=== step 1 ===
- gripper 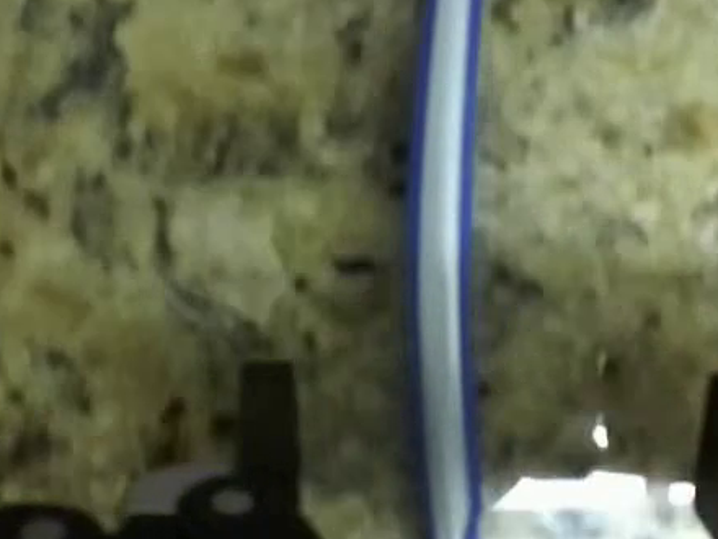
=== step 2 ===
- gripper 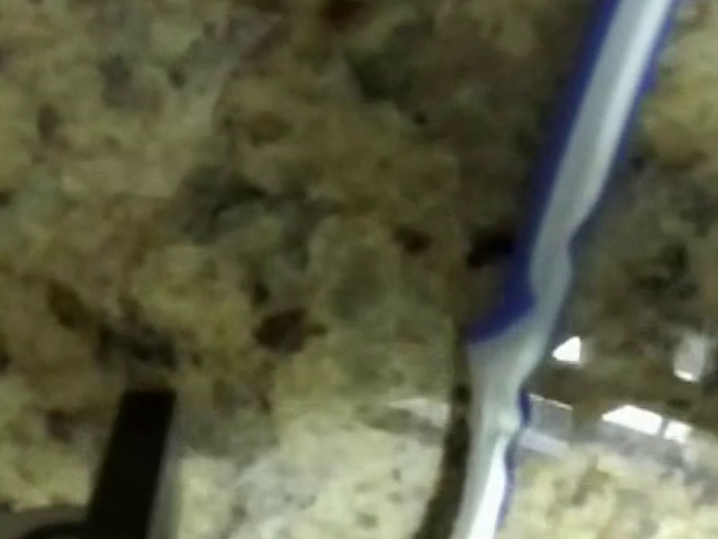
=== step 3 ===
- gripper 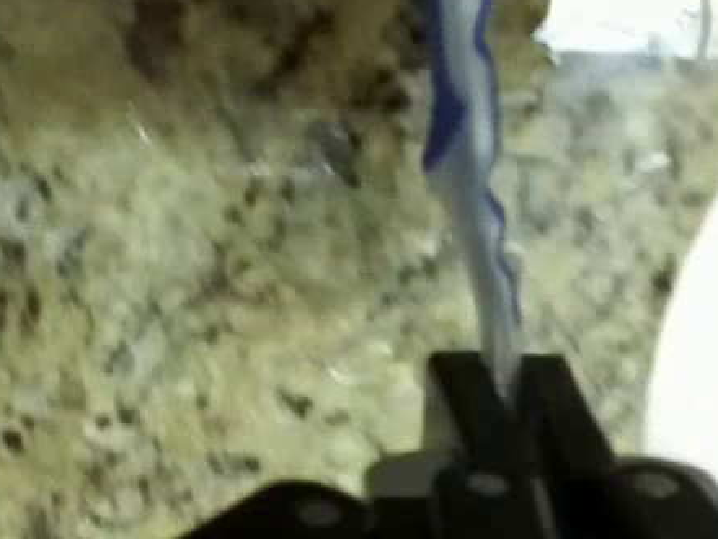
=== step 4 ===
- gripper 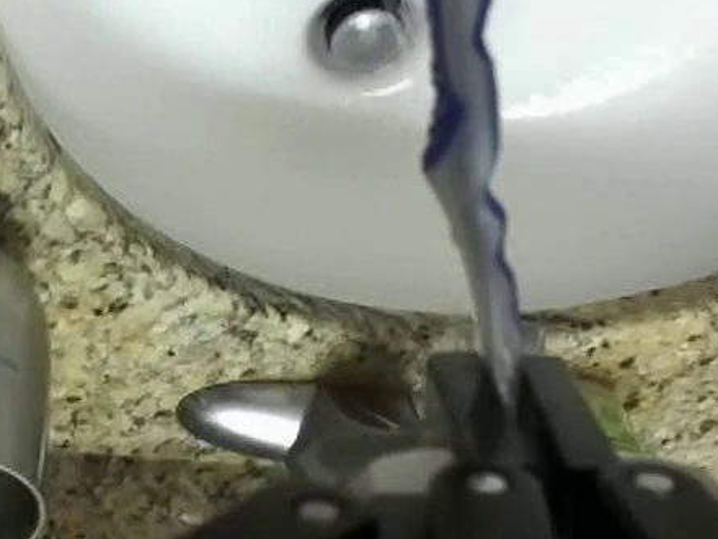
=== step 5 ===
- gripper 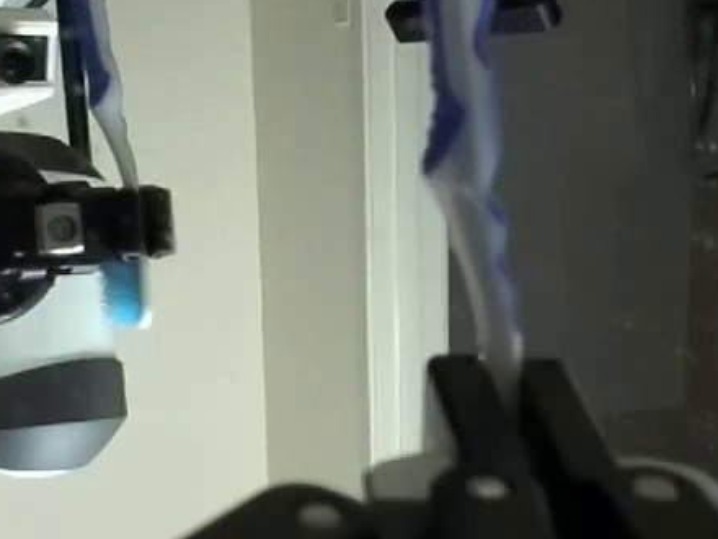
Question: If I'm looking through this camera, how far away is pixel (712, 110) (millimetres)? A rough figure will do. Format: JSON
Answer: {"value_mm": 2402}

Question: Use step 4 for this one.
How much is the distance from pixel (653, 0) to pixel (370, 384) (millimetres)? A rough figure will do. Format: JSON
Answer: {"value_mm": 218}

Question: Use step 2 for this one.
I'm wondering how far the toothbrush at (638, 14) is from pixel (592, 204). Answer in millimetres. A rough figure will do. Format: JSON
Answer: {"value_mm": 24}

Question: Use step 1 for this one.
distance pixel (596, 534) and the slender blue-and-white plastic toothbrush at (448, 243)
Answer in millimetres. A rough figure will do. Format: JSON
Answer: {"value_mm": 51}

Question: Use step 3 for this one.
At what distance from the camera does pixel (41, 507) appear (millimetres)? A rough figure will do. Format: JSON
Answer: {"value_mm": 254}

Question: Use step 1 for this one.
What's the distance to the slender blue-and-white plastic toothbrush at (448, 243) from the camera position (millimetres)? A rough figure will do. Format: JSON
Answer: {"value_mm": 167}

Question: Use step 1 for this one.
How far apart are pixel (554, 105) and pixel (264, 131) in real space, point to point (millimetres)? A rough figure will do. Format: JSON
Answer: {"value_mm": 41}

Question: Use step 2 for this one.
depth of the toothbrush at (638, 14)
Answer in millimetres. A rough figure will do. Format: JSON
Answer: {"value_mm": 139}

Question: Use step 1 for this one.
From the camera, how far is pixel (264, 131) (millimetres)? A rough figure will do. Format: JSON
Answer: {"value_mm": 171}

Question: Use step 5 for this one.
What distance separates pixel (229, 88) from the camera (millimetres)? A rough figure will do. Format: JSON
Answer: {"value_mm": 2565}

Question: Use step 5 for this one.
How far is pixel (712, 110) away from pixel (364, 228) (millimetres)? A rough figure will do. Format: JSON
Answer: {"value_mm": 734}

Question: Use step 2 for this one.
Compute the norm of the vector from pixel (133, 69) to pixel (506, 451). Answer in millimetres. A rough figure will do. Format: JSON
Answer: {"value_mm": 69}

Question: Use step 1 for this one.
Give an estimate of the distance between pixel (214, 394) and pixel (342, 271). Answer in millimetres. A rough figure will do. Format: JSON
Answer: {"value_mm": 26}

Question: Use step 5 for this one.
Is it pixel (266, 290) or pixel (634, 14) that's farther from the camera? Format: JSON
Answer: {"value": "pixel (266, 290)"}

